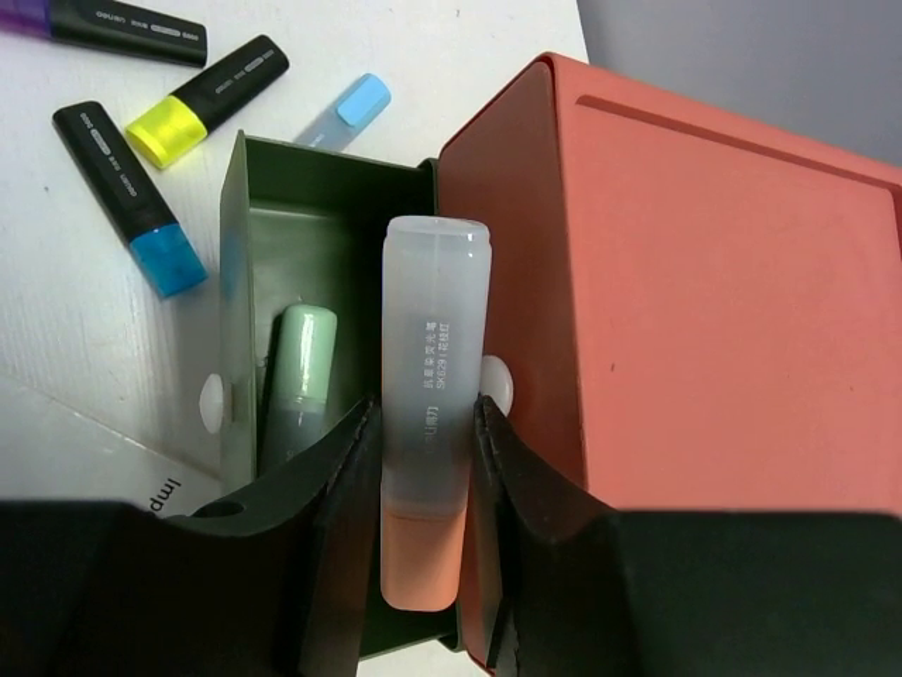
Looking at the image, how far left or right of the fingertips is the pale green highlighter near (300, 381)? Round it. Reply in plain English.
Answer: The sideways correction needed to align the end effector with the pale green highlighter near (300, 381) is 0.06 meters left.
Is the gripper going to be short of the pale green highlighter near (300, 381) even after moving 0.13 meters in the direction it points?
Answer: No
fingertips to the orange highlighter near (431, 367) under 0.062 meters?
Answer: Yes
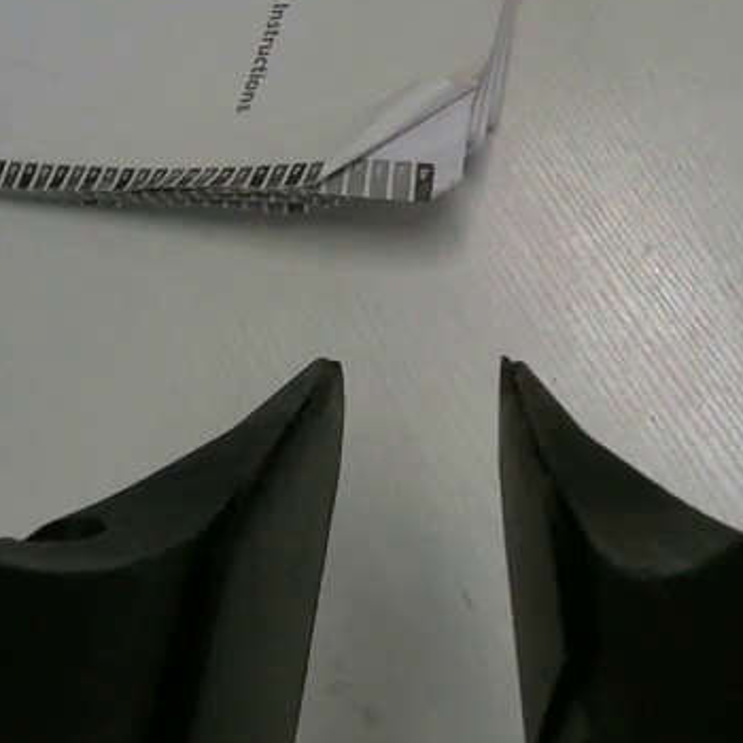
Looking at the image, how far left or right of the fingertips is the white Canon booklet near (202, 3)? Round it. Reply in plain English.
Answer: The sideways correction needed to align the end effector with the white Canon booklet near (202, 3) is 0.10 meters left.
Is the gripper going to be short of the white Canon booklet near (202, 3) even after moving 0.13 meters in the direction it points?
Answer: Yes
